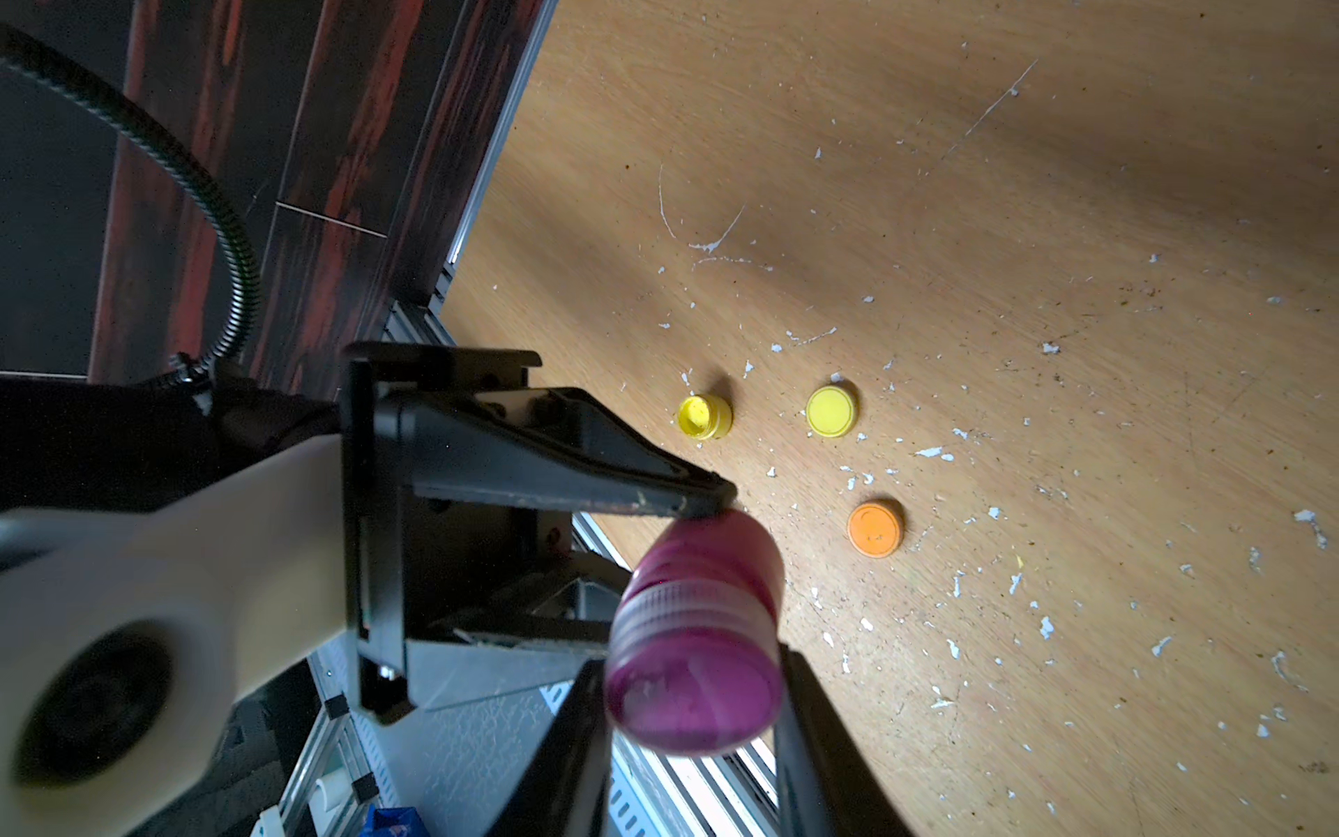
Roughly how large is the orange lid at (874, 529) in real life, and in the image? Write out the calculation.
Actual span ≈ 3.3 cm
Opposite edges: (856, 548), (894, 510)
Apparent span = √((894 − 856)² + (548 − 510)²) = 54 px
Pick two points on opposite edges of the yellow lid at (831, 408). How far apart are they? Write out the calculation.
Actual span ≈ 3.2 cm
Opposite edges: (831, 386), (831, 437)
Apparent span = 437 − 386 = 51 px
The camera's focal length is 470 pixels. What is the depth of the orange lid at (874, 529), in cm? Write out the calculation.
Distance from the camera = focal length × actual span / apparent span = 470 × 3.3 / 54 = 28.7 cm
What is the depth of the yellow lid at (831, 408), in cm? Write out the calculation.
Distance from the camera = focal length × actual span / apparent span = 470 × 3.2 / 51 = 29.5 cm
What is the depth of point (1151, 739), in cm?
23.3
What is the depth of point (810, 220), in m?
0.33
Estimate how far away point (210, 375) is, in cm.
15.3
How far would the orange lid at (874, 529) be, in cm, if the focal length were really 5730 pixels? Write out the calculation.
Distance from the camera = focal length × actual span / apparent span = 5730 × 3.3 / 54 = 350.2 cm
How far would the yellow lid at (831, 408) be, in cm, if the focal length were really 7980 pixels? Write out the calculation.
Distance from the camera = focal length × actual span / apparent span = 7980 × 3.2 / 51 = 500.7 cm
